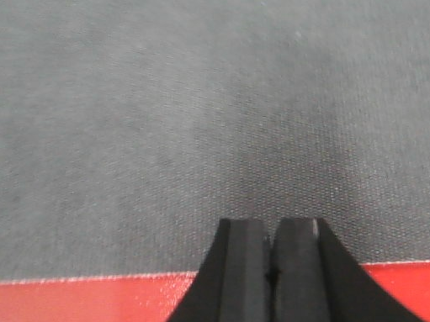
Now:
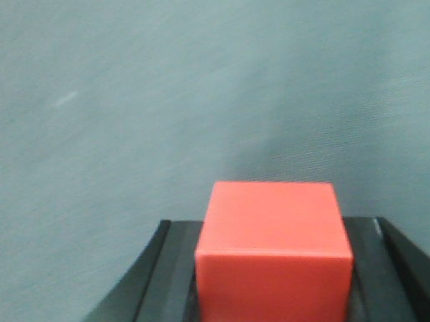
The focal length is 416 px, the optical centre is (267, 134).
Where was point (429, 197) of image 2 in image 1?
[288, 63]
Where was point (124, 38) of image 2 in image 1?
out of view
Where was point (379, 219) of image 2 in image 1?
on the gripper
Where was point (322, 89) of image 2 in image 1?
out of view
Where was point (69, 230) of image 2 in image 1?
out of view
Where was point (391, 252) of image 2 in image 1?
on the gripper
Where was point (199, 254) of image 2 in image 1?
moved
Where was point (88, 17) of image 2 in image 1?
out of view
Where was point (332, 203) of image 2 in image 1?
moved
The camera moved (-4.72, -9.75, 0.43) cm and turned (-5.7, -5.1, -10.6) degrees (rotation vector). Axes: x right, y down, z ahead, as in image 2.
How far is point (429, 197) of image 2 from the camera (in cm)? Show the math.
Match in image 1: (288, 63)
Lens distortion: small
With the camera's turn undone = (288, 63) rotated by (5.7, 5.1, 10.6) degrees = (343, 28)
Shift in y = 28 - 197 = -169 px
Pixels from centre = 28 - 134 = -106 px
Depth = (focal length × move down - pixels from centre × move ahead) / shift = (416 × (-9.75) - (-106) × 0.43) / (-169) = (-4056 - (-45.58)) / (-169) = -4010.42 / (-169) = 23.7 cm
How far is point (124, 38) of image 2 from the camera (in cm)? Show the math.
Match in image 1: out of view, so can't triangulate
Depth by eye ≈ 26.7 cm
